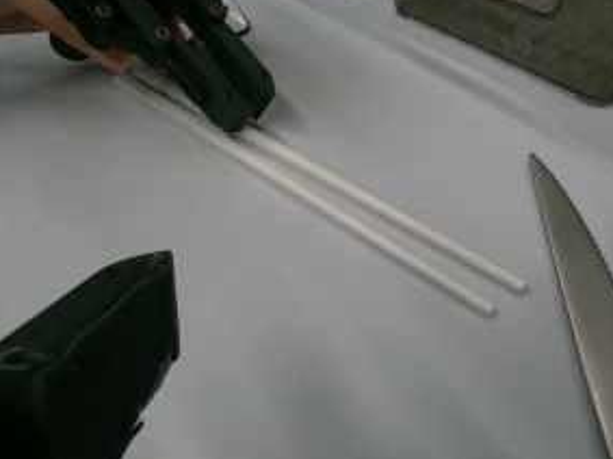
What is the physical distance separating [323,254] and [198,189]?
75mm

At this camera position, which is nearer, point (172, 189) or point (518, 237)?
point (518, 237)

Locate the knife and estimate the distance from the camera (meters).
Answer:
(590, 297), 0.149 meters

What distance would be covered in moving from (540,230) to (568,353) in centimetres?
5.0

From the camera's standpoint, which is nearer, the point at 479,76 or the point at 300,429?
the point at 300,429

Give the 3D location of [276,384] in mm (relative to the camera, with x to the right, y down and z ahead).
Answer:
(-10, 51, 157)

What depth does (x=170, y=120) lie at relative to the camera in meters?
0.264

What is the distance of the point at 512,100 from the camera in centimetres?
21.8

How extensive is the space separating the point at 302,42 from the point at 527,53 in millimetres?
132

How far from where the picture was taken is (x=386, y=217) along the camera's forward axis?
7.51 inches

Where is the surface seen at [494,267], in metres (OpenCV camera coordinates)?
(0.069, 0.014, 0.165)

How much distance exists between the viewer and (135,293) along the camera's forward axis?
73mm

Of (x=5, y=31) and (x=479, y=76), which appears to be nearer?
(x=479, y=76)

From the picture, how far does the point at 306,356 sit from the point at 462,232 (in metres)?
0.076

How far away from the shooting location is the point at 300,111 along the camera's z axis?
246 mm

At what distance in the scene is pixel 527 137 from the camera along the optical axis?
0.662ft

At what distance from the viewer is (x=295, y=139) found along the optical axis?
0.764 feet

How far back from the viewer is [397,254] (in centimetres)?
17.8
